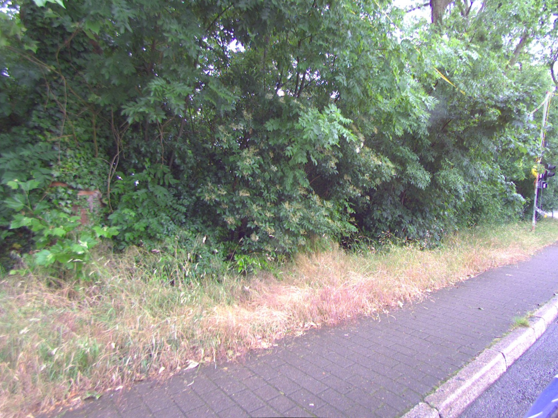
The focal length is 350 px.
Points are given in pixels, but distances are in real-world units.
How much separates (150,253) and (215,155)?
1614 mm

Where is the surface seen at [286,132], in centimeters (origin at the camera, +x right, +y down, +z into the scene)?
(10, -95, 442)

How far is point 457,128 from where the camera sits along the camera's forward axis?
27.7ft

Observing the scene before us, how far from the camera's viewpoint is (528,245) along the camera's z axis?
995 cm

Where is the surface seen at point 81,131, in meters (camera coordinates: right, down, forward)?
(-2.25, -0.85, 4.02)

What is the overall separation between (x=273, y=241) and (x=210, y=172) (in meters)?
1.30

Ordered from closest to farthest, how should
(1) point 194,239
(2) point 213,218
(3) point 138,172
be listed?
(3) point 138,172
(1) point 194,239
(2) point 213,218

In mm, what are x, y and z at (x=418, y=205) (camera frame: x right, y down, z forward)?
(4067, -91, 9969)

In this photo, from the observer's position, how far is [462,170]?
22.6 ft

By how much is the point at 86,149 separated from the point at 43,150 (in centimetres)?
41

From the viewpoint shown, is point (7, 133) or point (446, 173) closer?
point (7, 133)

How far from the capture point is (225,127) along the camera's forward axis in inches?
171

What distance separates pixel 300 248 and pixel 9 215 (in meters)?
3.96

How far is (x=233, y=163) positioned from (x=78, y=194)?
1805mm

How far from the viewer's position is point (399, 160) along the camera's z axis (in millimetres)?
7187

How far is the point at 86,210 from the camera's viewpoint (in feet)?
13.4

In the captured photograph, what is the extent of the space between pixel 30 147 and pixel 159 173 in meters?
1.55

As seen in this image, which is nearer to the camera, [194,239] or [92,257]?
[92,257]

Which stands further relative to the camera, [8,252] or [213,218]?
[213,218]

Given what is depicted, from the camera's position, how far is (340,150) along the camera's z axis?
250 inches

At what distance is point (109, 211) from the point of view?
4.33 metres

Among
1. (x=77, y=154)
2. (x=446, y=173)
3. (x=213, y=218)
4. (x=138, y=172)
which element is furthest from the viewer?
(x=446, y=173)

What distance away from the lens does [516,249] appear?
9.40 m
